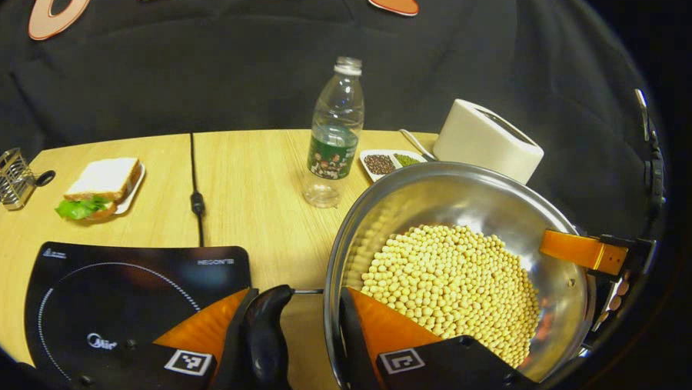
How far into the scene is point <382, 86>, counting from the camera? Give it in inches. 22.0 in
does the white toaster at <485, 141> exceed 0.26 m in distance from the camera Yes
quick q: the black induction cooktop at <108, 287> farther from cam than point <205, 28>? No
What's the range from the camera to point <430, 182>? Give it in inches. 8.4 in
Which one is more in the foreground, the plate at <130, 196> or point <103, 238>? Point <103, 238>
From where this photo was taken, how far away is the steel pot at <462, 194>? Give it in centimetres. 23.5 cm
